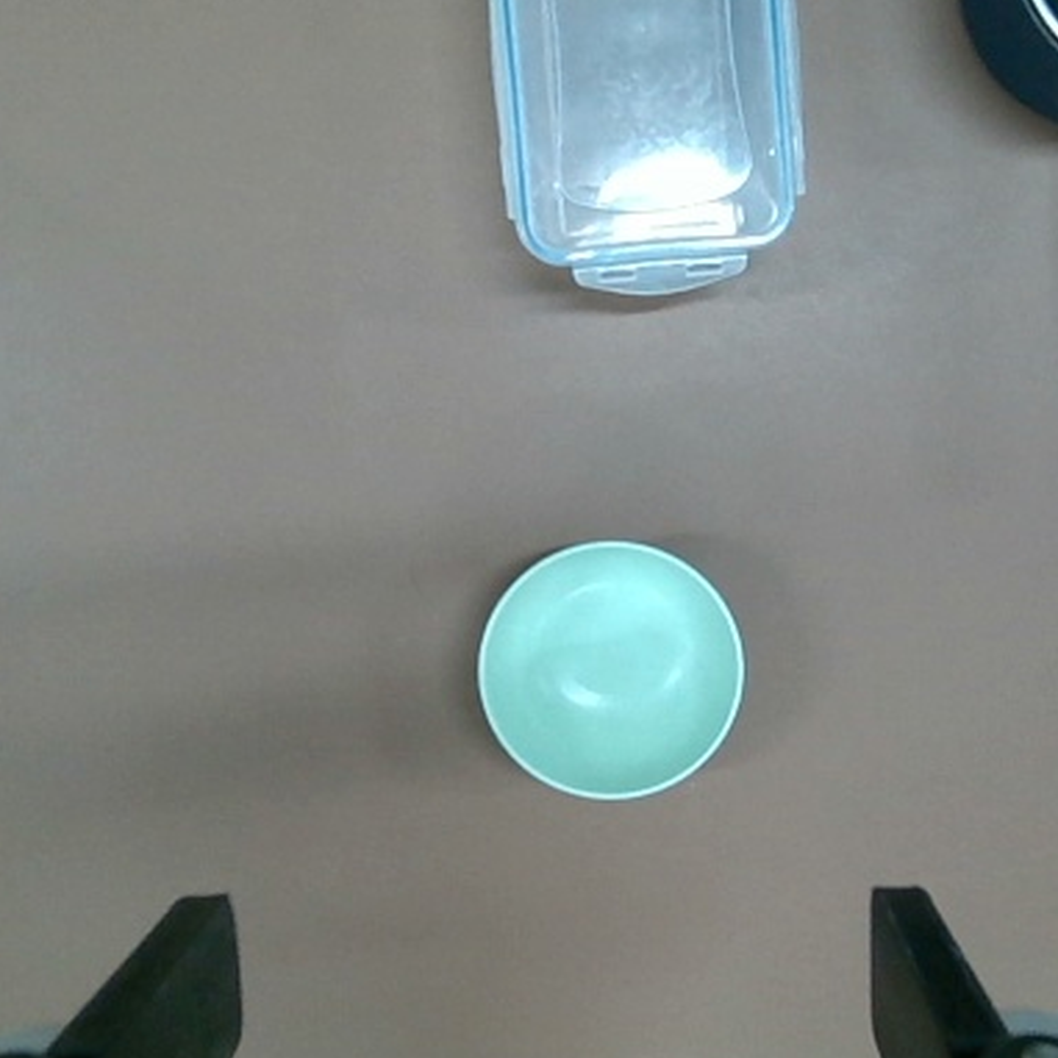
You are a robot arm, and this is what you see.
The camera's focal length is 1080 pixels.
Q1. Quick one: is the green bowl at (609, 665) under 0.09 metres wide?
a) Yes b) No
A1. b)

